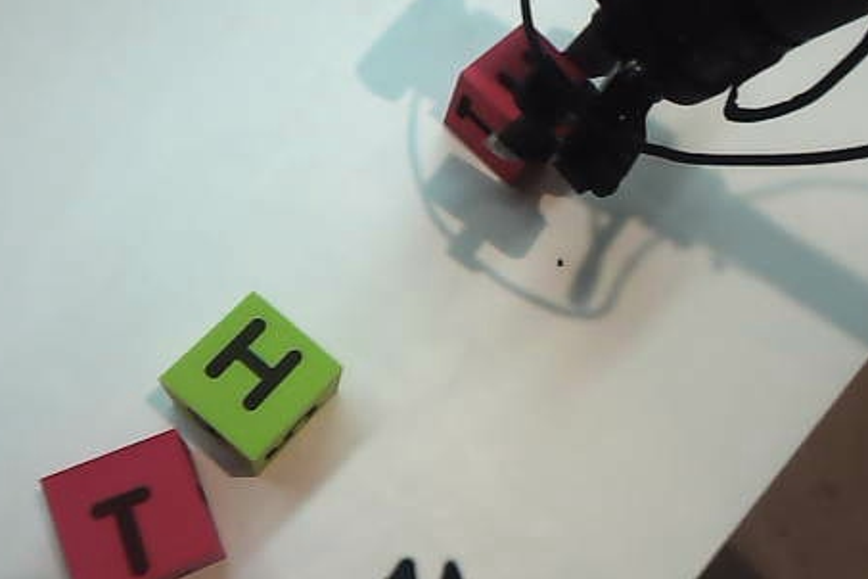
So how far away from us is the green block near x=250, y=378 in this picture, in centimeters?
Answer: Around 35.4 centimeters.
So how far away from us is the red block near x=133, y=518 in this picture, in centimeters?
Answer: Around 32.5 centimeters.
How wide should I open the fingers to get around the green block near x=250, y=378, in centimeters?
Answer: Around 5.4 centimeters.
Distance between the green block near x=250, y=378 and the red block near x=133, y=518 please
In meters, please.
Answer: Around 0.065 meters.
